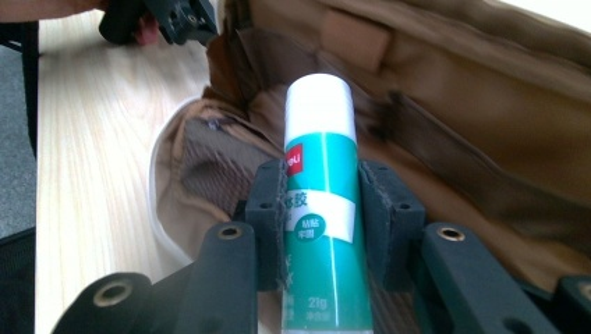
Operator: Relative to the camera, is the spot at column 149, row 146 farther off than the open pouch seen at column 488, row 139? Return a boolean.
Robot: True
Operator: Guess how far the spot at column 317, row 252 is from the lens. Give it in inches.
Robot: Its depth is about 3.3 in.
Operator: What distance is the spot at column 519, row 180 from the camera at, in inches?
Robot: Its depth is about 4.6 in.
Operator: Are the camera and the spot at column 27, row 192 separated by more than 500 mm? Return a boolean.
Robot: True
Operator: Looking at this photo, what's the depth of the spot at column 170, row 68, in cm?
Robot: I'd estimate 26.0 cm.
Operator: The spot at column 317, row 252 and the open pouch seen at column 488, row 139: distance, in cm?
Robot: It comes to 8.3 cm.
